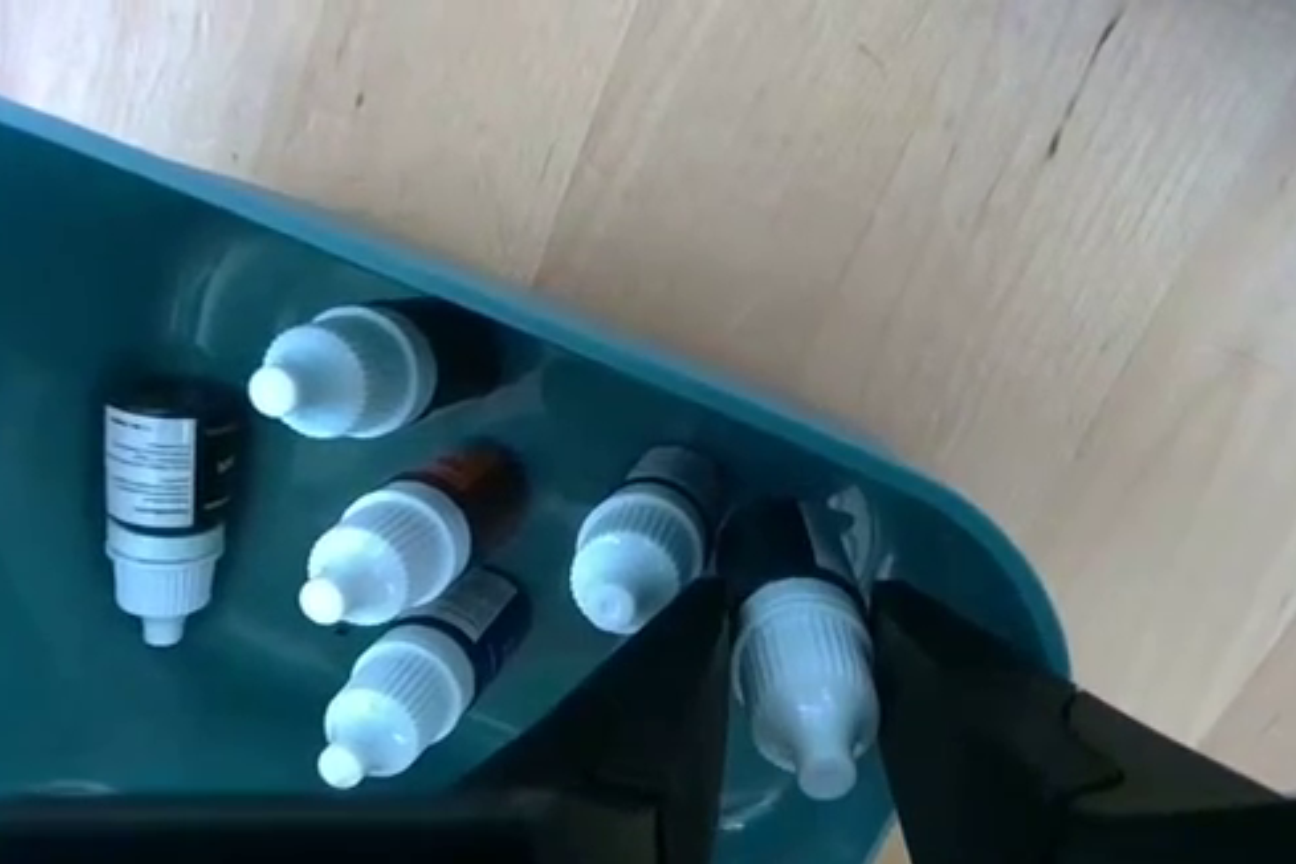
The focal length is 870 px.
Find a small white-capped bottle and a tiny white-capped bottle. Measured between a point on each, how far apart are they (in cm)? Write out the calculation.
Small white-capped bottle: at (430, 663), depth: about 12.6 cm
Tiny white-capped bottle: at (377, 361), depth: about 11.0 cm
Difference in the image plane: about 4.2 cm
Depth difference = 12.6 - 11.0 = 1.6 cm
Total distance = sqrt(difference in the image plane^2 + depth difference^2) = sqrt(4.2^2 + 1.6^2) = 4.5 cm
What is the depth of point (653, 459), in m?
0.138
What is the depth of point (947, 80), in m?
0.128
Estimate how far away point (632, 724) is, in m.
0.068
